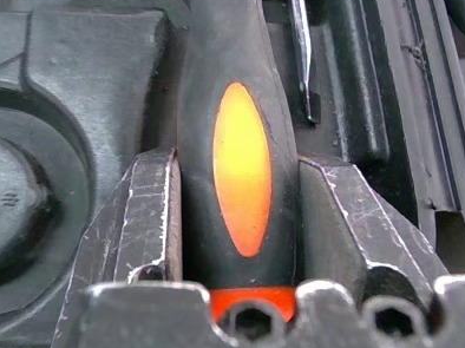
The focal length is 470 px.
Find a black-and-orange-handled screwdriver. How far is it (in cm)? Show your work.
Position in the image: (236, 140)
Edge pixels: (181, 94), (285, 93)
Size in the image = sqrt((285 - 181)^2 + (94 - 93)^2) = 104 px
Real size: about 2.0 cm
Depth = focal length * real size / size in the image = 470 * 2.0 / 104 = 9.0 cm
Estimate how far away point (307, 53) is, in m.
0.127
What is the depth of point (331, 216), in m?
0.075
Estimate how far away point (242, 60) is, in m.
0.091
